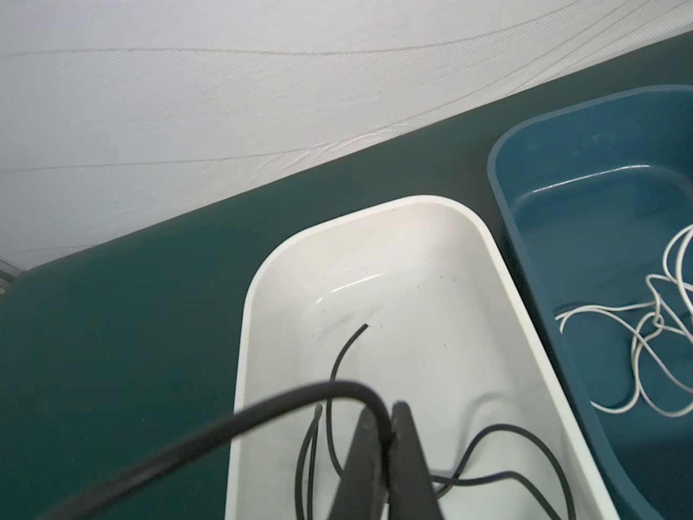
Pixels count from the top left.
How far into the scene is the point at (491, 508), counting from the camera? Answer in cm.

19.2cm

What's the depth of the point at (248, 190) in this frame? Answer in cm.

43.4cm

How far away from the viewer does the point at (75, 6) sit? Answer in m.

0.278m

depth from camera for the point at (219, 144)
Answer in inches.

15.1in

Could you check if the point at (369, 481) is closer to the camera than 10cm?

yes

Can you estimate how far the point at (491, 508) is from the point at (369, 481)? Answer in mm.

163mm

